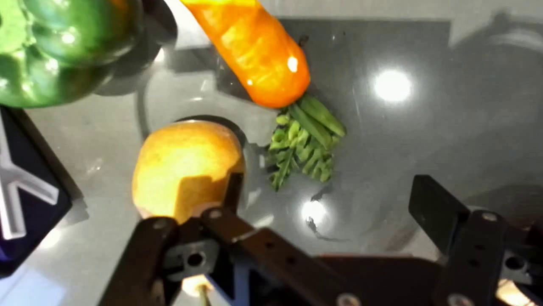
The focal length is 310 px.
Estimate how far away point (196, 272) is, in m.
0.11
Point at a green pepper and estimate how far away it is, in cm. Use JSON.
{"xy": [66, 37], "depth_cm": 11.5}
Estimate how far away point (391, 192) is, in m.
0.25
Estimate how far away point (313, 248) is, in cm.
26.5
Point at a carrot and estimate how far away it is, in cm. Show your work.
Pixel: (261, 52)
Edge pixels: (225, 60), (278, 21)
Size in pixels = sqrt((278 - 225)**2 + (60 - 21)**2) = 66 px
True size ~ 3.5 cm
Depth = focal length * true size / size in pixels = 310 * 3.5 / 66 = 16.4 cm
